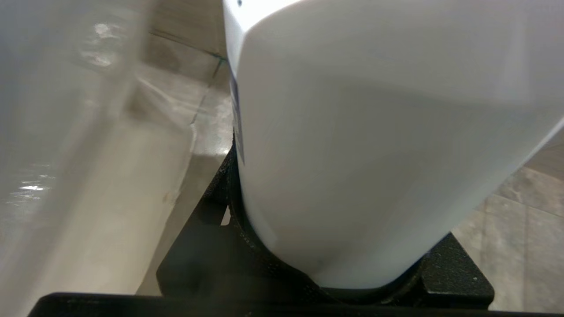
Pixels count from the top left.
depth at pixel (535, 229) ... 0.460 m
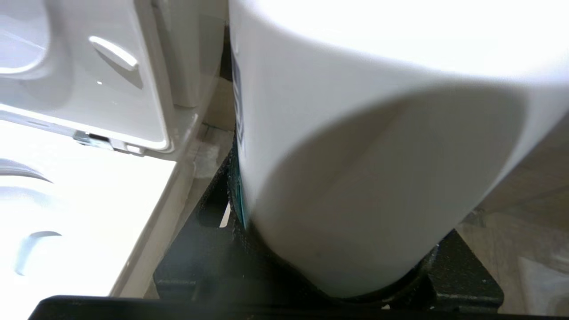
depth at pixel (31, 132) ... 0.396 m
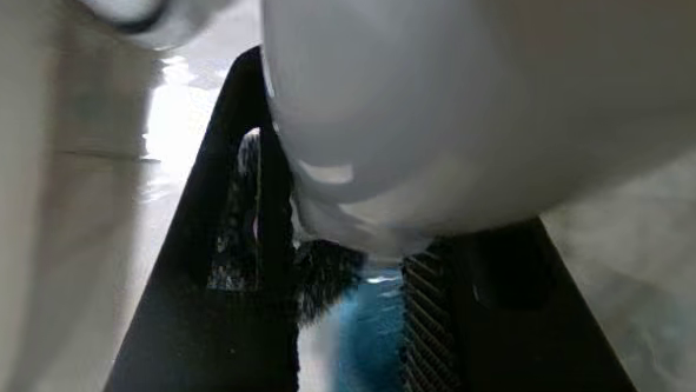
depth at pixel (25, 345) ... 0.635 m
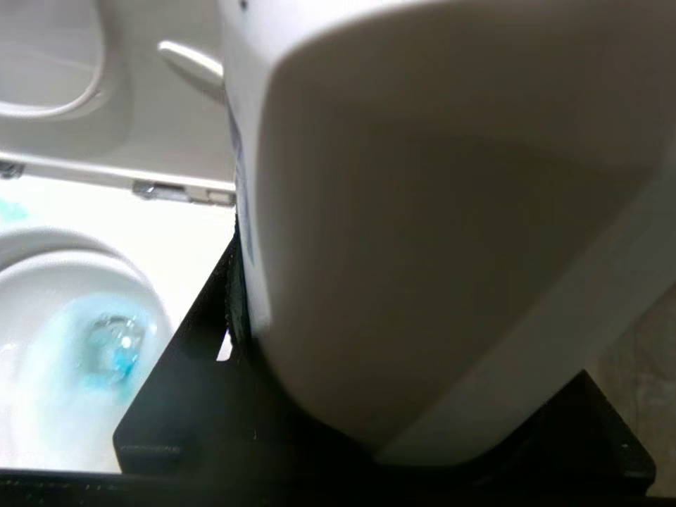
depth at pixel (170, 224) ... 0.429 m
